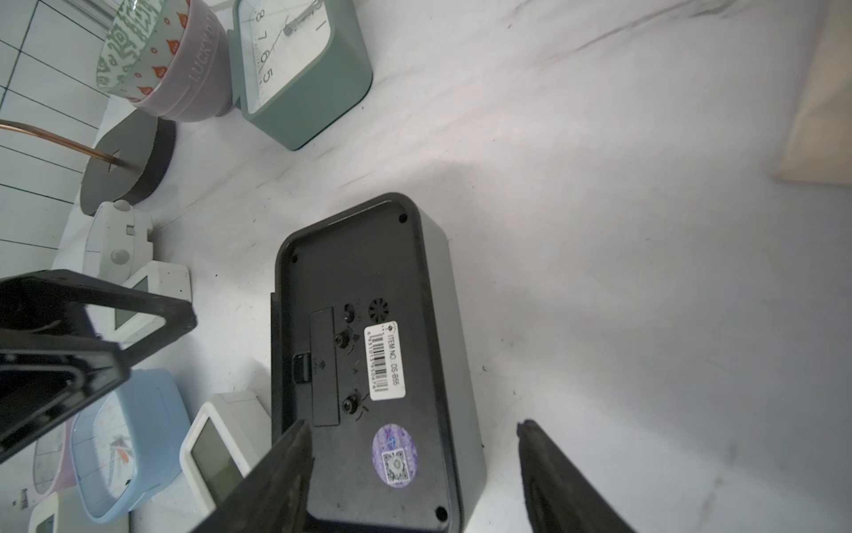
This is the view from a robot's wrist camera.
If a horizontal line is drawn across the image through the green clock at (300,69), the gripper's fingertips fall below it.
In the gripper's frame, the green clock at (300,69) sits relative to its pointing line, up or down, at 4.3 inches up.
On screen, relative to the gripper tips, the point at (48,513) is lower.
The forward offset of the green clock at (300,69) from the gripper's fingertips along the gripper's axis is 7.3 inches.
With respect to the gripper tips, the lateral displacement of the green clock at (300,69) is 3.3 inches left.
